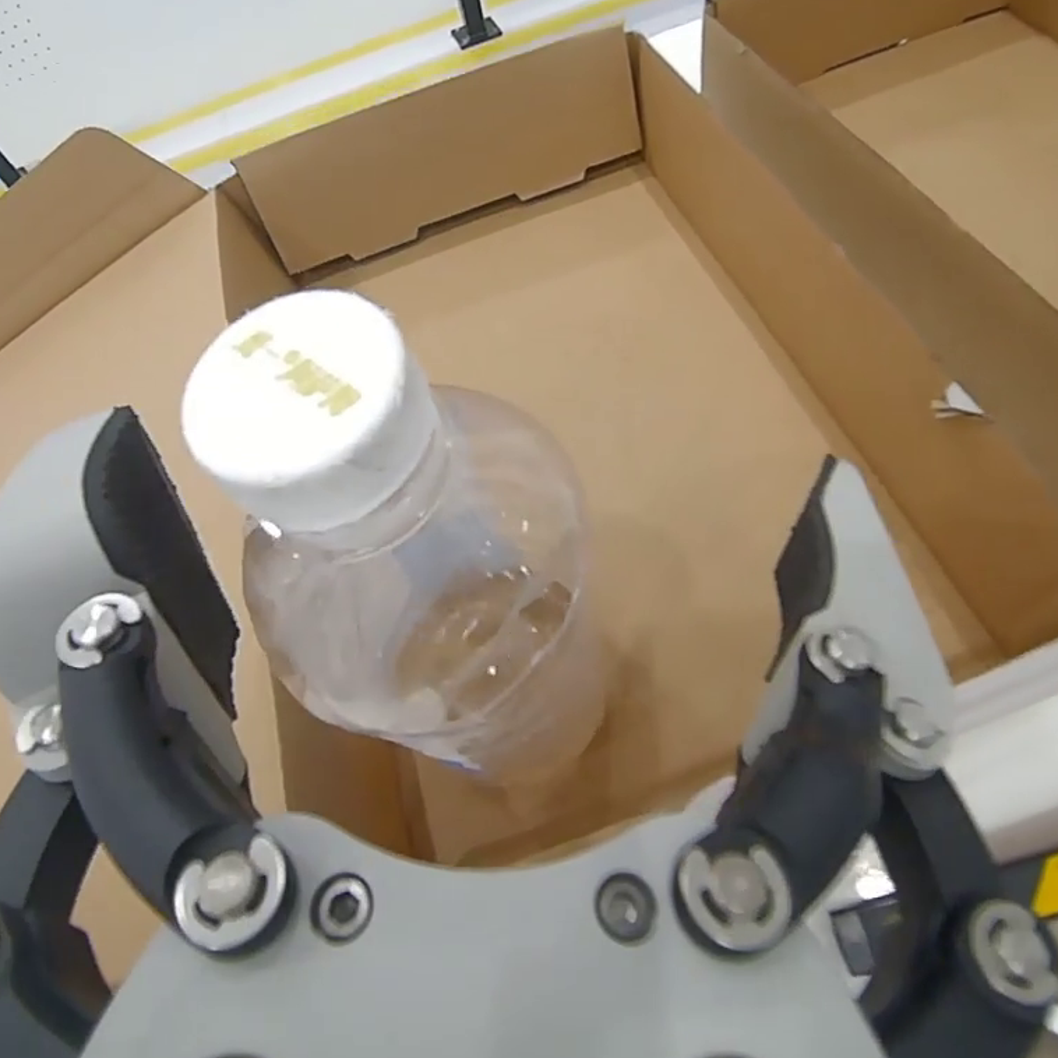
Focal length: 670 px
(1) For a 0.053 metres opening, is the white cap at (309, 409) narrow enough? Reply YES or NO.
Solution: YES.
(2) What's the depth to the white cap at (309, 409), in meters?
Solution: 0.079
